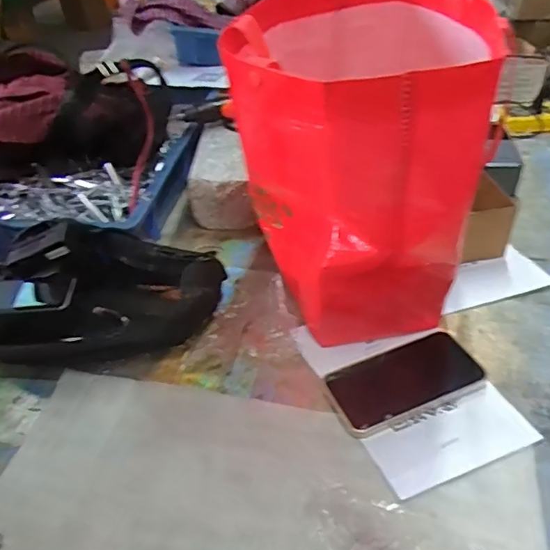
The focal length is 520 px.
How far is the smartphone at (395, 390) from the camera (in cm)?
51.2
